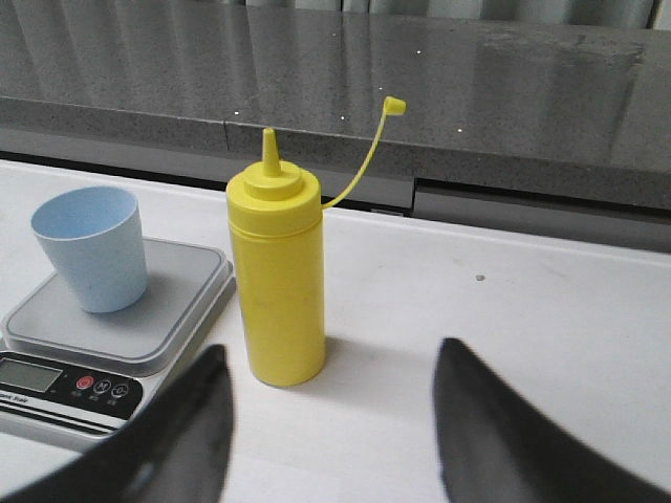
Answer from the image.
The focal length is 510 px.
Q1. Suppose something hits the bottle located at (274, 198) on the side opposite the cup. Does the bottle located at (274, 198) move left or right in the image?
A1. left

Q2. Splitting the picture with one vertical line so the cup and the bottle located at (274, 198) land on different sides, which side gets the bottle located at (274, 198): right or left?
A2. right

